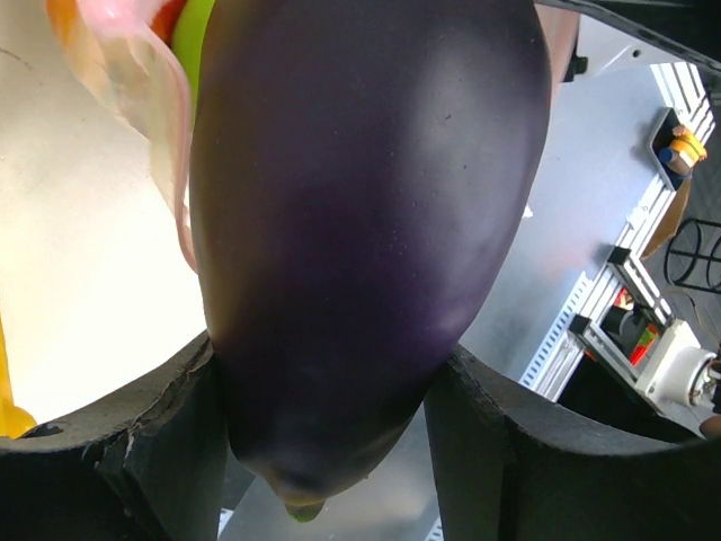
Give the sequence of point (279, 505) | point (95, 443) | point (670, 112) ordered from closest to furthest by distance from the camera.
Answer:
1. point (95, 443)
2. point (279, 505)
3. point (670, 112)

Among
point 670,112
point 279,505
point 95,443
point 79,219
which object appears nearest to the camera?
point 95,443

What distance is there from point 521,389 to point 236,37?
0.080 m

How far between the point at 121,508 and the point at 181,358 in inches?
1.89

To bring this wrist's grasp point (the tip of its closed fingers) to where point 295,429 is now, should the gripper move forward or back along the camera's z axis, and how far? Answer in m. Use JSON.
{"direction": "back", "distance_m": 0.044}

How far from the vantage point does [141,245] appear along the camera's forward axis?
37.6cm

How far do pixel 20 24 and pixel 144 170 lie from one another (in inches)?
4.60

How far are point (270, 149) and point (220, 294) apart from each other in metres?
0.032

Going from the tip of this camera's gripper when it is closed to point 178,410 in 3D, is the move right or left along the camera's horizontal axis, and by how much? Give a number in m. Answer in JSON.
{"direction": "left", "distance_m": 0.022}

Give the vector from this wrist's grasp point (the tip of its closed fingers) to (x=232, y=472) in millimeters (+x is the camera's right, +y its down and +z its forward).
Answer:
(-122, 186, 337)

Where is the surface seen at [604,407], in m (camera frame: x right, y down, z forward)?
(0.462, 0.261, 0.940)

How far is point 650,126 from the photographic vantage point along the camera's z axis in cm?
77.8

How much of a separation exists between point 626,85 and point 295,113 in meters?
0.781

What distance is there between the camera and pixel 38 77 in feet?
1.018

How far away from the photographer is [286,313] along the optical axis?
0.296ft

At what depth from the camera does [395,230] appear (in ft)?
0.274

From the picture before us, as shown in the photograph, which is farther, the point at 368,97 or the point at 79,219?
the point at 79,219

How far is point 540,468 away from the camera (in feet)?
0.198

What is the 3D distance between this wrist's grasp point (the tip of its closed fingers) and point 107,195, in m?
0.282

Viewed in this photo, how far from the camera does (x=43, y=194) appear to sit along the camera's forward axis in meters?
0.328

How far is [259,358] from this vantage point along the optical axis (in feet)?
0.320

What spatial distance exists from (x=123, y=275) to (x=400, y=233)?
13.76 inches

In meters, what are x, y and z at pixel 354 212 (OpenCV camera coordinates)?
(-0.001, -0.010, 0.082)

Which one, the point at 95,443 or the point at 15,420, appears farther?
the point at 15,420

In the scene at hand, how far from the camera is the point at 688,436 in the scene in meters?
0.997

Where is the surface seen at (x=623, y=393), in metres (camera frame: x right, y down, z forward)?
(0.507, 0.240, 0.959)
